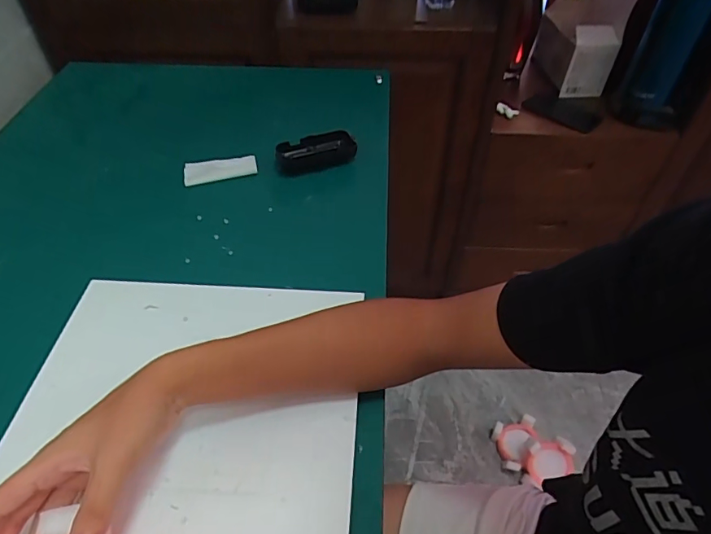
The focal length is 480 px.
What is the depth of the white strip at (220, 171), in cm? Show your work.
Endpoints: (183, 175), (257, 166)
Real size ~ 10.4 cm
Apparent size = sqrt((257 - 183)**2 + (175 - 166)**2) = 75 px
Distance from the camera = focal length * real size / apparent size = 480 * 10.4 / 75 = 66.6 cm
